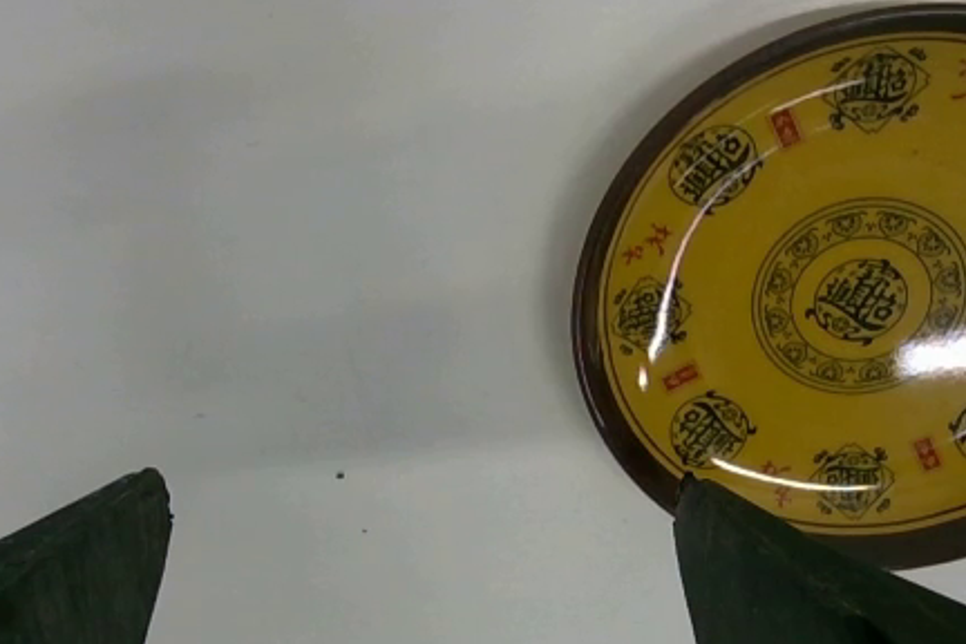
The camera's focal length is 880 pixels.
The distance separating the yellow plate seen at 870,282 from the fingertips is 5.7 inches.
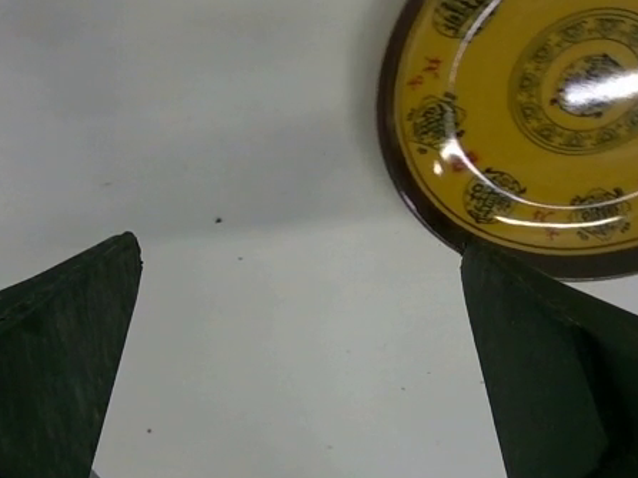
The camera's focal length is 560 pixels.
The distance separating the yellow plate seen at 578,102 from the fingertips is 4.7 inches.
